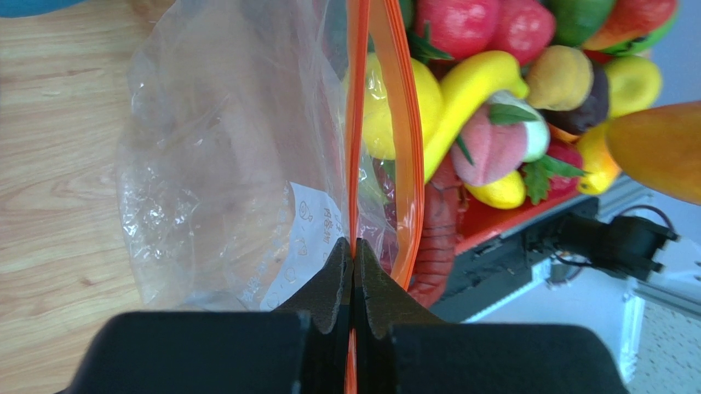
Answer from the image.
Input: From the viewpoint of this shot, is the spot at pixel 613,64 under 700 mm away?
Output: yes
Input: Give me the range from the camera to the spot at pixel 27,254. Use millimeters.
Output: 274 mm
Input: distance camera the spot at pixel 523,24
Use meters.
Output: 0.318 m
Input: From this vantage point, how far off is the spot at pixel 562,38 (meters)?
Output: 0.348 m
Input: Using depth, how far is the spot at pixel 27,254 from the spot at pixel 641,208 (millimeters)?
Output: 951 mm
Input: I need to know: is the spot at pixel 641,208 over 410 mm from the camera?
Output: yes
